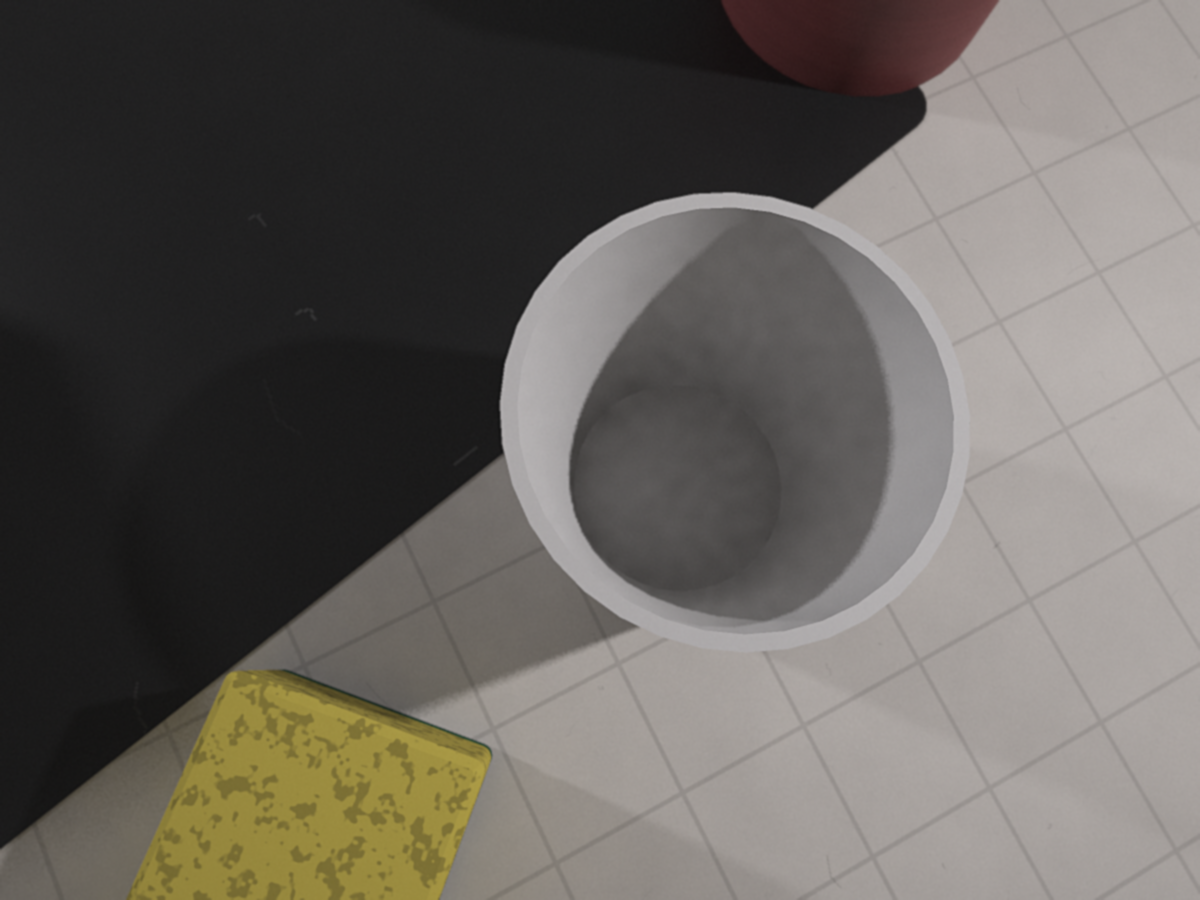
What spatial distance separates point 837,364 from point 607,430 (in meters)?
0.065

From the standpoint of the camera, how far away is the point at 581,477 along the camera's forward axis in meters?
0.238

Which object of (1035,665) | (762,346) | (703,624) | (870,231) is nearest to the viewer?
(703,624)

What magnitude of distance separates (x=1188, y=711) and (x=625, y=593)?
0.546 ft

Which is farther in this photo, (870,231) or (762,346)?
(870,231)

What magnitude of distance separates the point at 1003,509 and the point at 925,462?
0.281ft

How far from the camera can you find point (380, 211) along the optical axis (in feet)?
0.836

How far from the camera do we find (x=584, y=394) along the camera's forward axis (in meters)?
0.220

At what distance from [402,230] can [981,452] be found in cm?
16.8

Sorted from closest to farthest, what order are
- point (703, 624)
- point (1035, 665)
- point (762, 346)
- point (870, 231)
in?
point (703, 624) < point (762, 346) < point (1035, 665) < point (870, 231)

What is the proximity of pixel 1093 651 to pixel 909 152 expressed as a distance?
0.481 feet

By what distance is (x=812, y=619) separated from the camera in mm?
163

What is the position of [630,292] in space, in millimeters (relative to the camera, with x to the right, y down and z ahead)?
(6, -33, 195)

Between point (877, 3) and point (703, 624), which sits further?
point (877, 3)

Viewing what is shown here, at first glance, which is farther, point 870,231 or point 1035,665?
point 870,231

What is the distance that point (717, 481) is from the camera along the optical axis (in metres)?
0.240

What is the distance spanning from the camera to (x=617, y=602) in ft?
0.519

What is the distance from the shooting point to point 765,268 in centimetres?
19.2

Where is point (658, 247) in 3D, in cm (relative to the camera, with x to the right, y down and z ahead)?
(1.2, -4.0, 18.4)

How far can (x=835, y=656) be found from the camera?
0.236 m

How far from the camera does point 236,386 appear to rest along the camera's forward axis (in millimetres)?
241

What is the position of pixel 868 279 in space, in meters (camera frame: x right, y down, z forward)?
(0.052, -0.033, 0.179)

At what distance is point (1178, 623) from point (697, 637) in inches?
6.34
